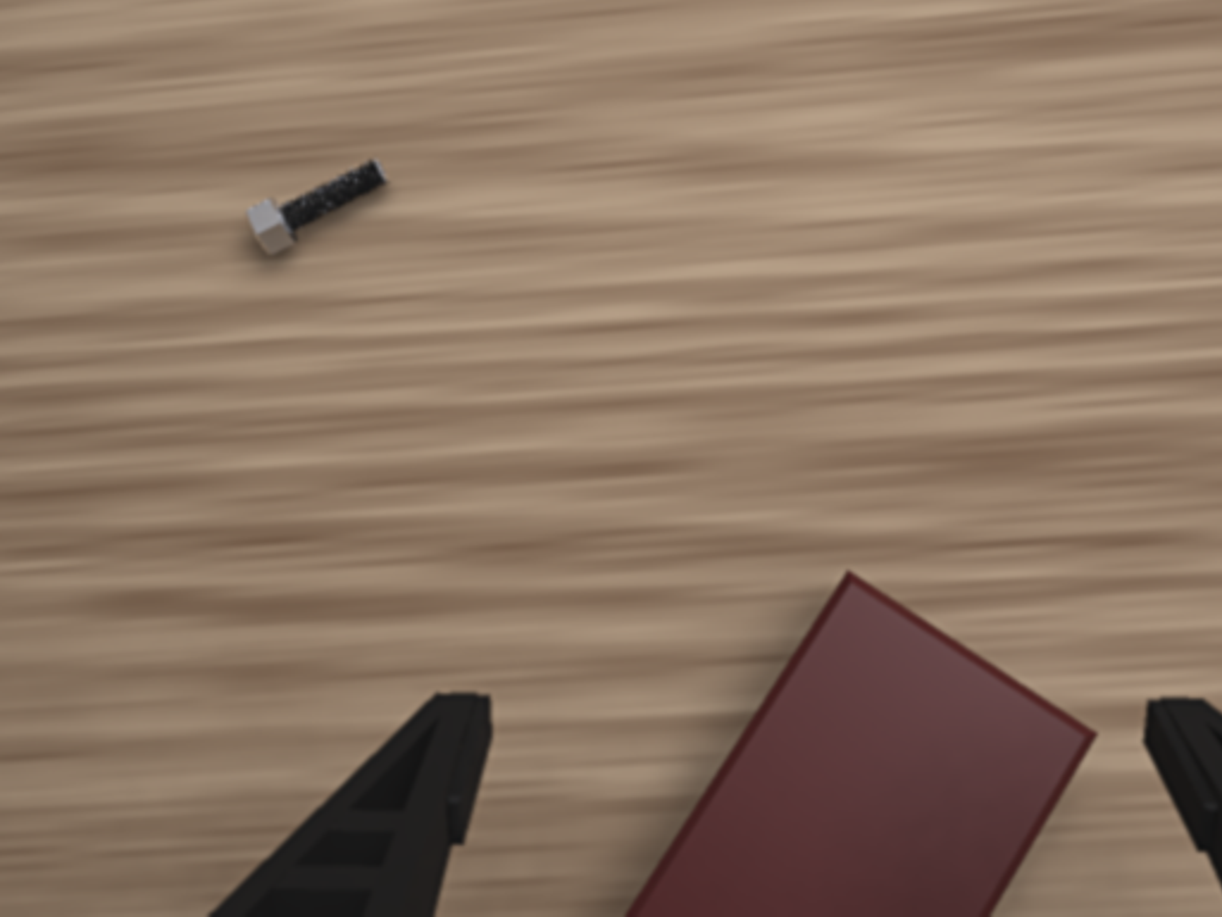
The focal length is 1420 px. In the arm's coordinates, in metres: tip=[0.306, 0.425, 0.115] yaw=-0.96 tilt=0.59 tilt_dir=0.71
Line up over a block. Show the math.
Block: at (873, 780)
Where the gripper would land: (817, 723)
Offset right in the image ~ 0.007 m
Offset up in the image ~ -0.006 m
Image right, in the arm's axes = (cos(yaw), sin(yaw)) = (cos(-0.96), sin(-0.96)) = (0.574, -0.819)
Image up, in the arm's axes = (-sin(yaw), cos(yaw)) = (0.819, 0.574)
Move = offset right * image right + offset up * image up = 0.007 * (0.574, -0.819) + (-0.006) * (0.819, 0.574) = (-0.001, -0.009) m
Target = tip + move = (0.306, 0.425) + (-0.001, -0.009) = (0.305, 0.416) m
Distance to move = sqrt((-0.001)**2 + (-0.009)**2) = 0.009 m
Lined up to begin with (within 0.02 m)? 0.009 < 0.02, so yes
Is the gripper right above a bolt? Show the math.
Bolt: at (310, 206)
Where the gripper would land: (817, 723)
Offset right in the image ~ -0.077 m
Offset up in the image ~ 0.078 m
Image right, in the arm's axes = (cos(yaw), sin(yaw)) = (cos(-0.96), sin(-0.96)) = (0.574, -0.819)
Image up, in the arm's axes = (-sin(yaw), cos(yaw)) = (0.819, 0.574)
Move = offset right * image right + offset up * image up = -0.077 * (0.574, -0.819) + 0.078 * (0.819, 0.574) = (0.020, 0.108) m
Target = tip + move = (0.306, 0.425) + (0.020, 0.108) = (0.326, 0.533) m
Distance to move = sqrt(0.020**2 + 0.108**2) = 0.110 m
Lined up (within 0.02 m)? 0.110 >= 0.02, so no
